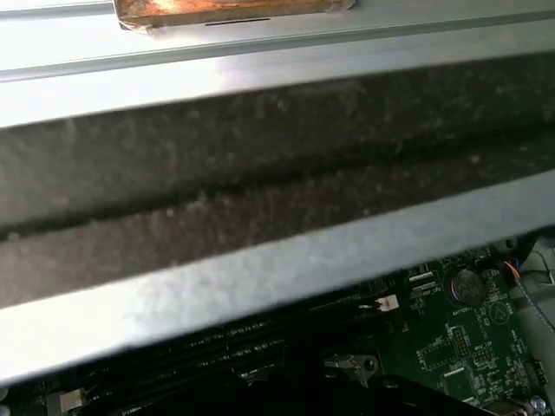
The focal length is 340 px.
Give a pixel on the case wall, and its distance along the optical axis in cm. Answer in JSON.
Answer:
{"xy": [278, 198], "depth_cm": 2.9}

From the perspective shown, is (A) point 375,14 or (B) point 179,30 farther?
(A) point 375,14

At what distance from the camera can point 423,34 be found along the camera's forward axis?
0.835 feet

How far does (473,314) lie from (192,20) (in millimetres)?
248

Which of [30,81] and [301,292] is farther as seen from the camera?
[30,81]

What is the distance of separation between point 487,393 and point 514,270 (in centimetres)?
6.8

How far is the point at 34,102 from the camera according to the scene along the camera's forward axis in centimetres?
19.4

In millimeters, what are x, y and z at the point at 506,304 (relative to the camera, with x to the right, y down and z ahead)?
(132, 53, 196)

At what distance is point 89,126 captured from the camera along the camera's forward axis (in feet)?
0.09

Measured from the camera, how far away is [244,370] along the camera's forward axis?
0.16 metres

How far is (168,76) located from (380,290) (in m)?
0.18

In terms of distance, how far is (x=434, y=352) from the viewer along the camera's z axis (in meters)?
0.18

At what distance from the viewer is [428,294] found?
0.621ft

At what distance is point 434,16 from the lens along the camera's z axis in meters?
0.26

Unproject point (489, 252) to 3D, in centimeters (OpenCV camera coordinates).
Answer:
(12.6, 2.4, 20.2)

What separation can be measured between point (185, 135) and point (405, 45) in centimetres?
27.0

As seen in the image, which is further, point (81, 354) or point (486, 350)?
point (486, 350)

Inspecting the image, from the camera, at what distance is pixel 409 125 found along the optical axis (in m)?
0.03
